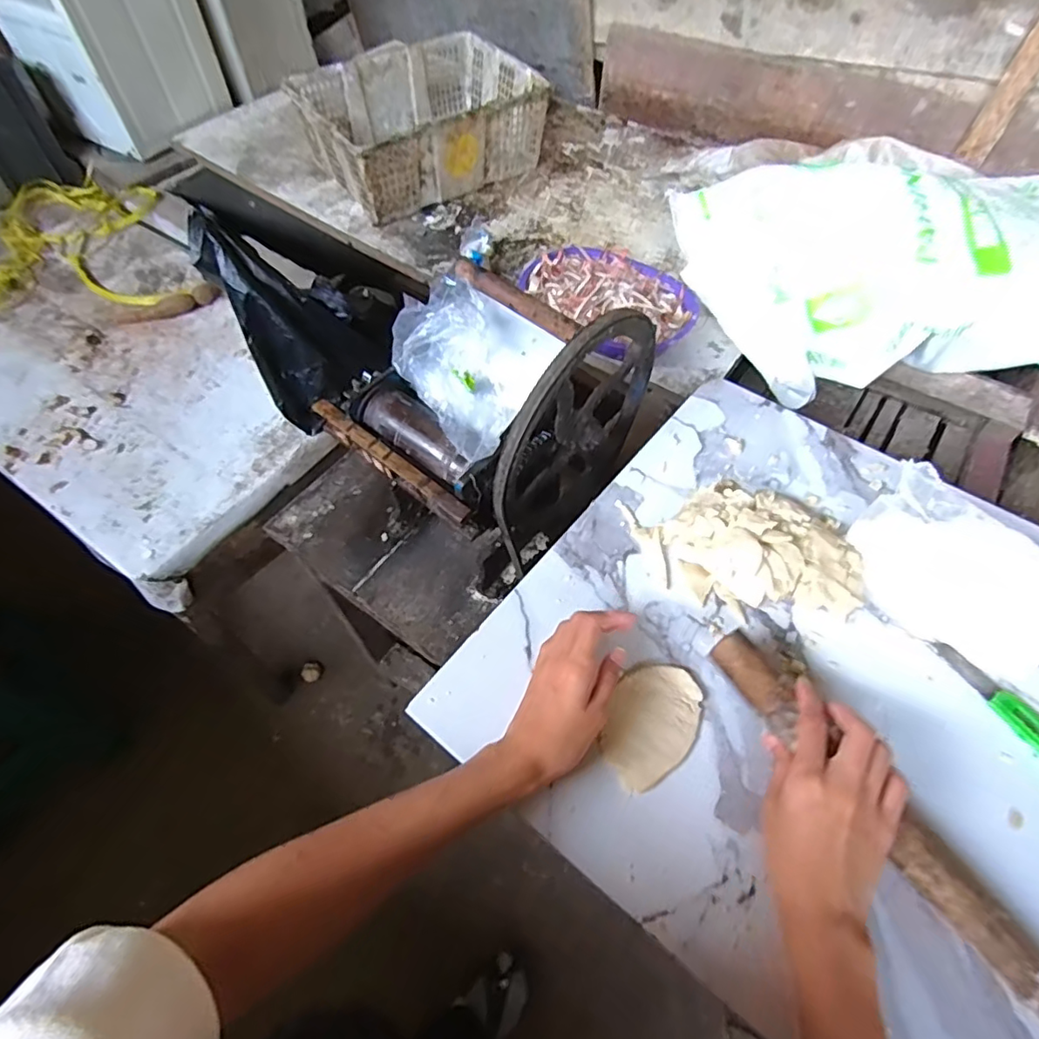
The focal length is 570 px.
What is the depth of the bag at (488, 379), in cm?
60.4
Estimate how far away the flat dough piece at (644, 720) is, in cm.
44.1
